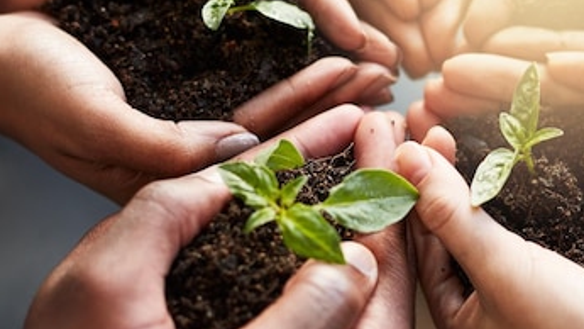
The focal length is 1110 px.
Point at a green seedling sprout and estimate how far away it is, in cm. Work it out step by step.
Location: (312, 221)
Endpoints: (229, 189), (407, 214)
Apparent span = √((407 - 229)² + (214 - 189)²) = 180 px
Physical span ≈ 5.3 cm
Depth = focal length · physical span / apparent span = 1110 · 5.3 / 180 = 32.7 cm
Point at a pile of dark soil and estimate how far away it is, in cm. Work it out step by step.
Location: (178, 31)
Endpoints: (46, 7), (337, 51)
Apparent span = √((337 - 46)² + (51 - 7)²) = 294 px
Physical span ≈ 10.4 cm
Depth = focal length · physical span / apparent span = 1110 · 10.4 / 294 = 39.3 cm
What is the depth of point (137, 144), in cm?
35.9
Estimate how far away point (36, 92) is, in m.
0.373
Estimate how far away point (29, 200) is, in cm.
47.4
